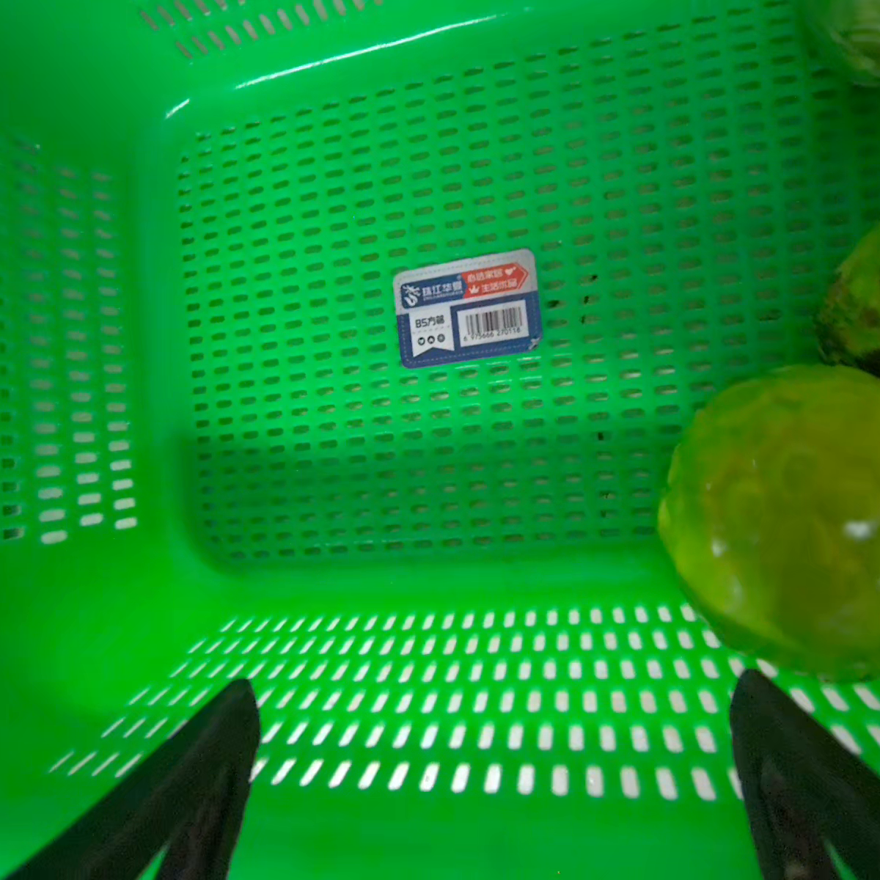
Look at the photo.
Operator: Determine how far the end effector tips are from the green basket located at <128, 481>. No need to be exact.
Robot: 0.18 m
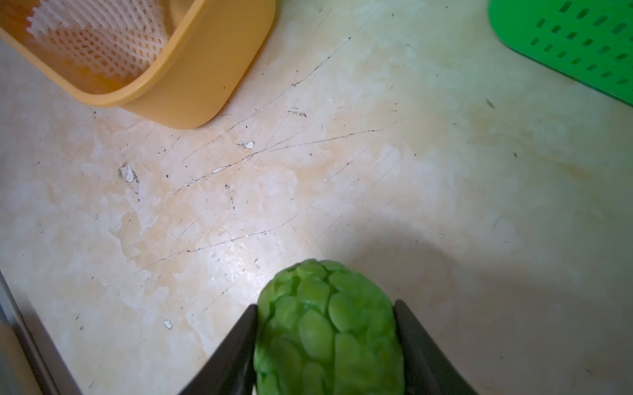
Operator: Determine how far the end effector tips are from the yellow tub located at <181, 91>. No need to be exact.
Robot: 0.15 m
